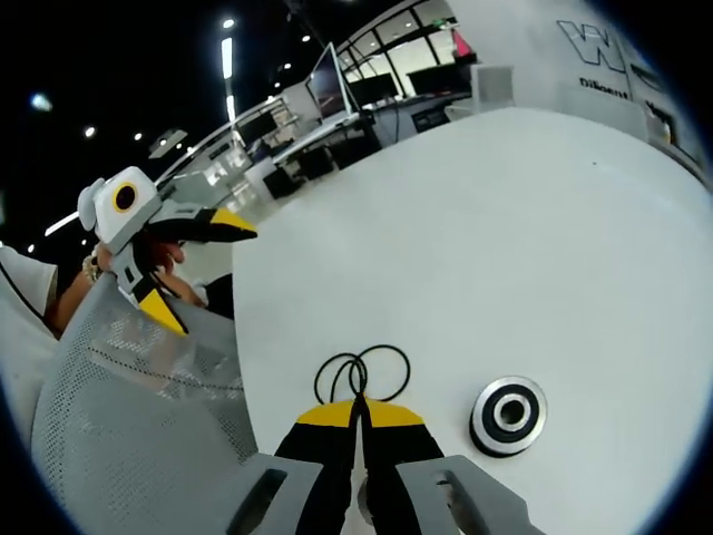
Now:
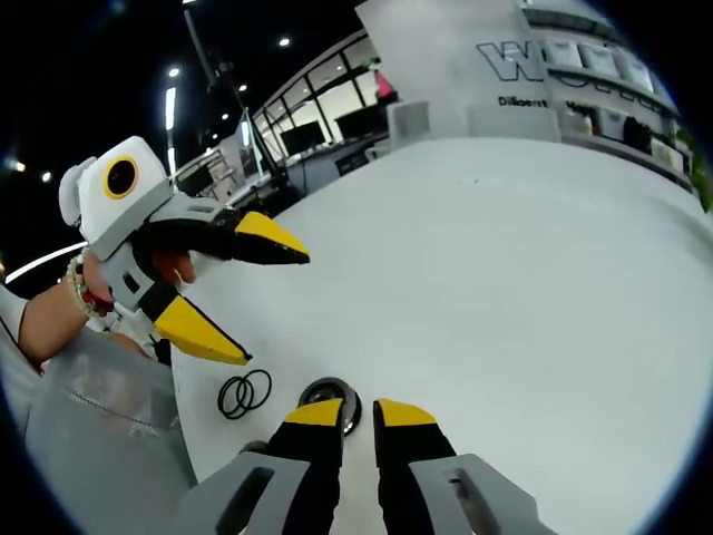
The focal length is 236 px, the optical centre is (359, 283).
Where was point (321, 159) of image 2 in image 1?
[396, 112]
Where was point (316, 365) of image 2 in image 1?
[475, 347]
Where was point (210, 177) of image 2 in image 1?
[273, 123]
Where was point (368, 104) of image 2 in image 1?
[443, 62]
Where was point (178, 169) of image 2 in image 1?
[238, 116]
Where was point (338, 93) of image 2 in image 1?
[409, 48]
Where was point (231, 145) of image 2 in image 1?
[296, 92]
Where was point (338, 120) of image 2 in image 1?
[410, 75]
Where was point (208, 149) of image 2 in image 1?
[270, 97]
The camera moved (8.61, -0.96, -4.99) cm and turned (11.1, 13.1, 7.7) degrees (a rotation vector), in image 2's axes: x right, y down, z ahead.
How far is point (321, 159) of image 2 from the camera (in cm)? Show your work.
In image 1: (396, 112)
Lens distortion: too large to triangulate
Depth by eye ≈ 192.8 cm
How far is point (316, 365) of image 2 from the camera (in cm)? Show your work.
In image 1: (475, 347)
Lens distortion: too large to triangulate
Depth by eye ≈ 19.0 cm
